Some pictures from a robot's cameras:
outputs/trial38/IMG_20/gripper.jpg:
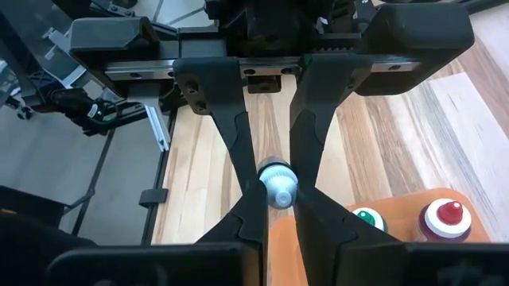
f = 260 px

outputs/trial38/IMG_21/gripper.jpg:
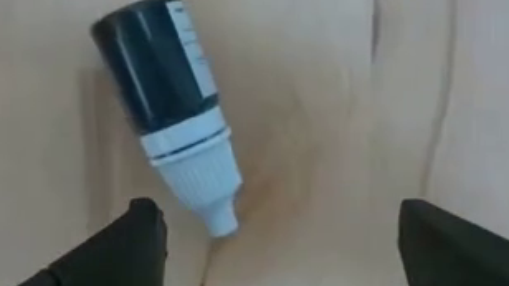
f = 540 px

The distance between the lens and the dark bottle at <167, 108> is 10.2 cm.
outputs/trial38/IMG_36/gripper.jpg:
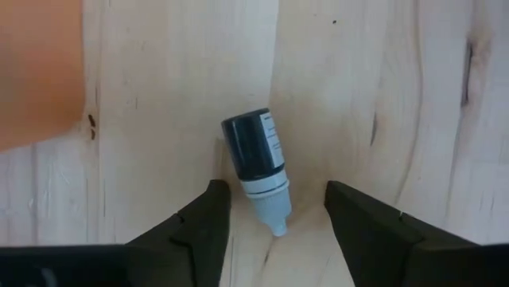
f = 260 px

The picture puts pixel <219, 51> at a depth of 10.4 cm.
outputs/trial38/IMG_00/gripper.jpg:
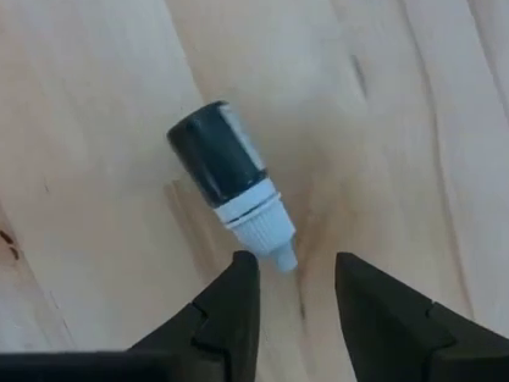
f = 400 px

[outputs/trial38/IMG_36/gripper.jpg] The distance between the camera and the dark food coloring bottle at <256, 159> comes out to 9.2 cm.
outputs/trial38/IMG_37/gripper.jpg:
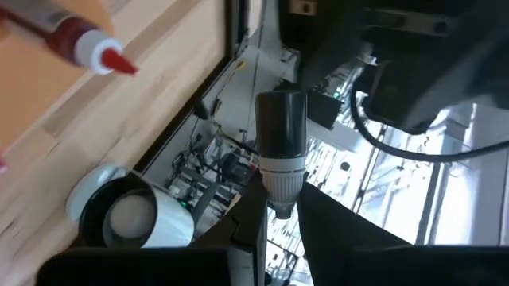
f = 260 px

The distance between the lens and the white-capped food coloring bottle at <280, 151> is 8.7 cm.
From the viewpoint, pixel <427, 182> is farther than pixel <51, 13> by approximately 308.4 cm.
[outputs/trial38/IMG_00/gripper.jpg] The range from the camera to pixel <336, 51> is 11.5 cm.
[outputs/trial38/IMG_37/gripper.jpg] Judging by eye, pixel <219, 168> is 335.0 cm from the camera.
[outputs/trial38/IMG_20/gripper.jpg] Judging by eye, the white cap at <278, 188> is 10.5 cm from the camera.
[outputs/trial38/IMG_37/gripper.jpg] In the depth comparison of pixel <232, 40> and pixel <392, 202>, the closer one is pixel <232, 40>.
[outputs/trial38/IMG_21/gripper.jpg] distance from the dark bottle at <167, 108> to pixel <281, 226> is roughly 4.1 cm
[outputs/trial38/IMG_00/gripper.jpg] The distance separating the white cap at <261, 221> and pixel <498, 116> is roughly 7.6 cm.
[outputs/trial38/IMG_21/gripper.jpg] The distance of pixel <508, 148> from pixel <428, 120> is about 2.1 cm.
